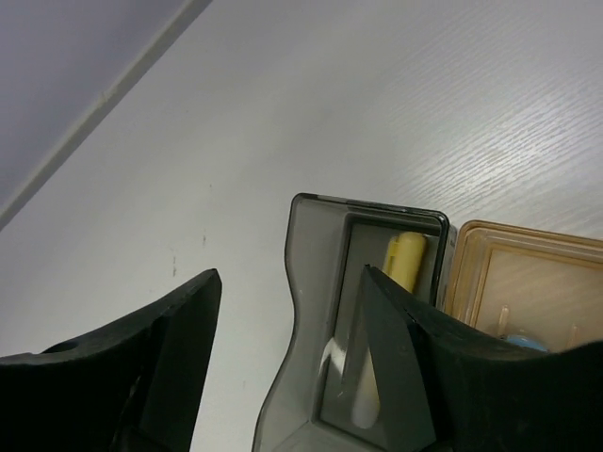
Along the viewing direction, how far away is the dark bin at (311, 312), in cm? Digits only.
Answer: 22.6
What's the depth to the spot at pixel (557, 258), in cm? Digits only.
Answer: 19.2
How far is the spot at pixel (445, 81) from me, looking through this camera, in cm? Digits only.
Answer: 22.9
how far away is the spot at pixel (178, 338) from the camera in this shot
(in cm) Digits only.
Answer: 10.0
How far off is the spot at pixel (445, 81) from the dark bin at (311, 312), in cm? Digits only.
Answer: 16.4
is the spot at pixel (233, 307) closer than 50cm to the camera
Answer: yes
